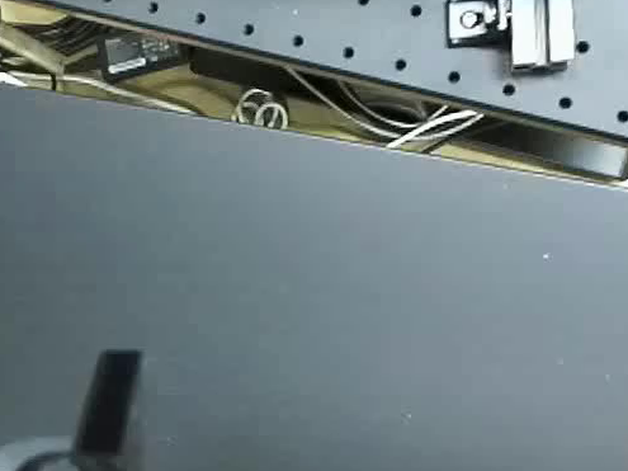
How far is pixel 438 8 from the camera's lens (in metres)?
0.52

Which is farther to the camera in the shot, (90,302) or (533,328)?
(90,302)

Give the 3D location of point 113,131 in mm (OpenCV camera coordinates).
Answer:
(-123, -64, 565)

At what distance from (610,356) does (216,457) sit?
23.3 centimetres

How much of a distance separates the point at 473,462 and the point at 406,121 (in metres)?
0.21

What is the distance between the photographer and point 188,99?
66.5cm

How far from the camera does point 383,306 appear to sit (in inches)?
21.27

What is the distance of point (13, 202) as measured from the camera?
1.893 ft

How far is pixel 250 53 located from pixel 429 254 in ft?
0.51

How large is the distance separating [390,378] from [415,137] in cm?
14.5

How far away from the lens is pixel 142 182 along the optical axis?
1.845ft

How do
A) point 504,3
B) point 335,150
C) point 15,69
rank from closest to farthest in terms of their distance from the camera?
point 504,3
point 335,150
point 15,69

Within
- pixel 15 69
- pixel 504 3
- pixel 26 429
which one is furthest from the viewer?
pixel 15 69

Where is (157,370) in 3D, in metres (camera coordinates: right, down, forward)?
(-0.096, 0.083, 0.564)

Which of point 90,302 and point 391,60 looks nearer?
point 391,60

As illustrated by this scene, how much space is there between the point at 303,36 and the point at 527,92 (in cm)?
12.6

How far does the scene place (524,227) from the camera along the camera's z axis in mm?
527

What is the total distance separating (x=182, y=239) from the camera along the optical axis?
55.9cm

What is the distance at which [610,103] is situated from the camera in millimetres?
507

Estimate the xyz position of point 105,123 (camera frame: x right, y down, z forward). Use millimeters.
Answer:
(-128, -68, 566)

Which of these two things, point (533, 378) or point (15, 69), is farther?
point (15, 69)

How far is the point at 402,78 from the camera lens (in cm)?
52.5

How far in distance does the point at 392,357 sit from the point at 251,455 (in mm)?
104
